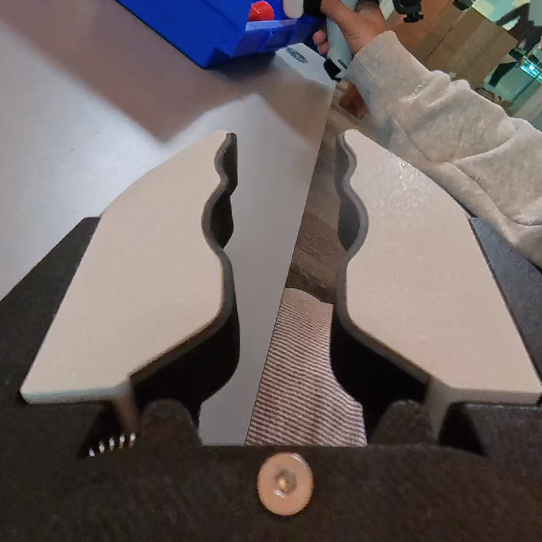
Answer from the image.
Input: Give the 3D distance separating pixel 126,431 and the grey sleeve @ 490,150.
Output: Best guess: 42.1 centimetres.
Input: Estimate the distance between the camera and pixel 327,197.
Output: It's roughly 192.5 centimetres from the lens.
Input: how far away is the grey sleeve @ 490,150 from the camera in this shot
Output: It's 40.5 centimetres away.
Input: Of pixel 466,103 and pixel 100,400, which lies nearer to the camera?
Output: Pixel 100,400 is nearer the lens.
